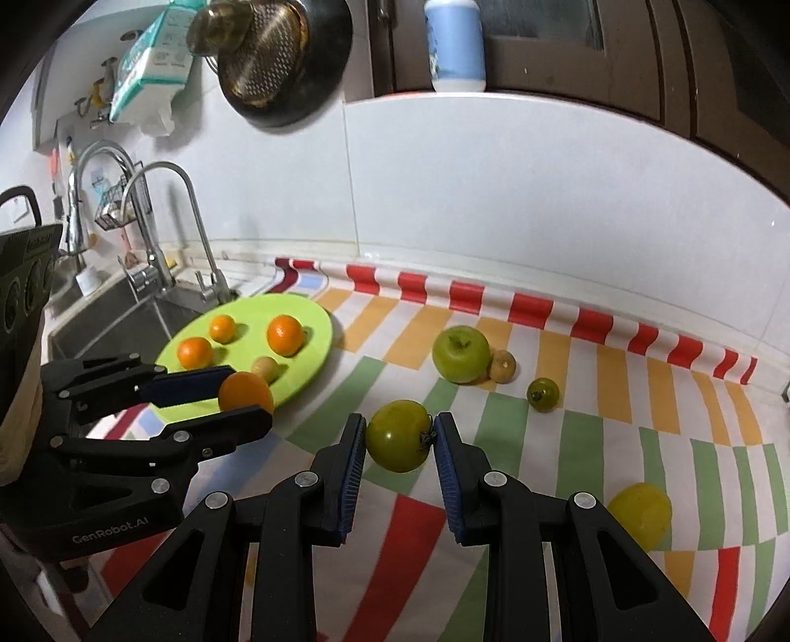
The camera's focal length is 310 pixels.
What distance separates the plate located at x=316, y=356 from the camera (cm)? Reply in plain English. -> The camera is 27.7 cm from the plate located at x=316, y=356.
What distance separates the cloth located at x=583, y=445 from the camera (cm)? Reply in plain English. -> The camera is 20.0 cm from the cloth located at x=583, y=445.
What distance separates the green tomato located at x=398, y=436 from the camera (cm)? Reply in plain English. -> The camera is 10.7 cm from the green tomato located at x=398, y=436.
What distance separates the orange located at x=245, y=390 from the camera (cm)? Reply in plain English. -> The camera is 13.7 cm from the orange located at x=245, y=390.
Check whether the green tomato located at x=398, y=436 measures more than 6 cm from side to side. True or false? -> false
